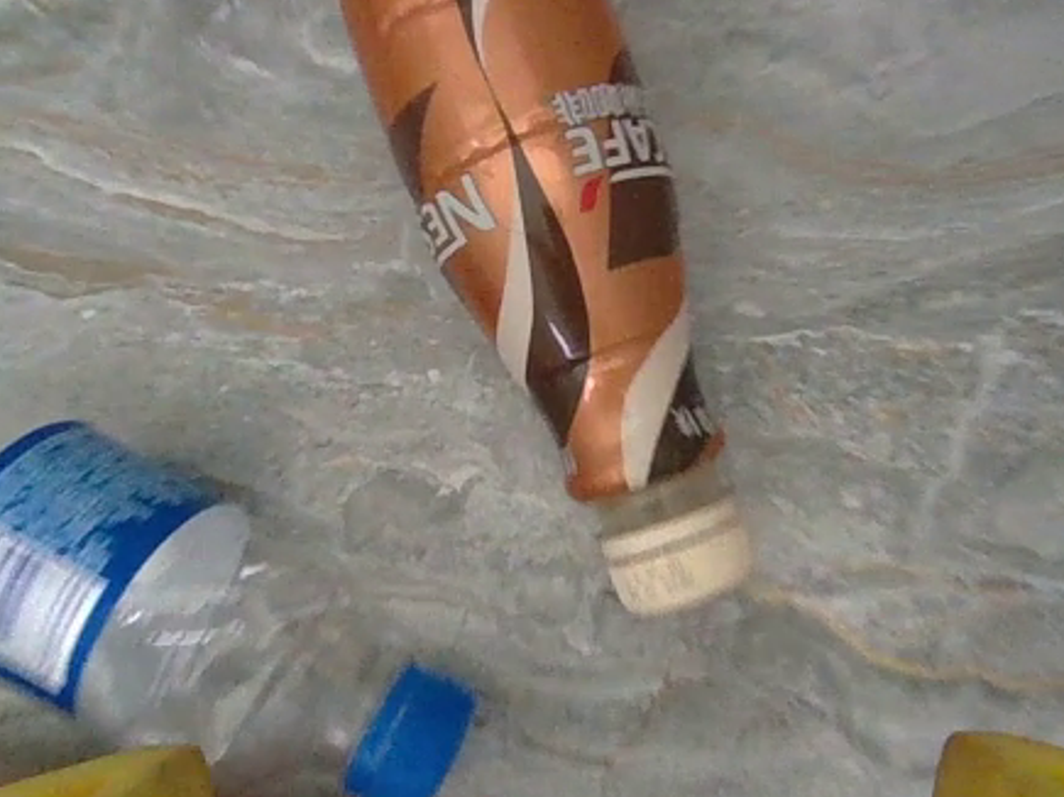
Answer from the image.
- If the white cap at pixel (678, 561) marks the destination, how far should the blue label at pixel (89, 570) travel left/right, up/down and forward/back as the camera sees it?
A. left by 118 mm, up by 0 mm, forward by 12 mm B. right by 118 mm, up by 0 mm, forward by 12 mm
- B. right by 118 mm, up by 0 mm, forward by 12 mm
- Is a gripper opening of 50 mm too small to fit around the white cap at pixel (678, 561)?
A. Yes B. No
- B. No
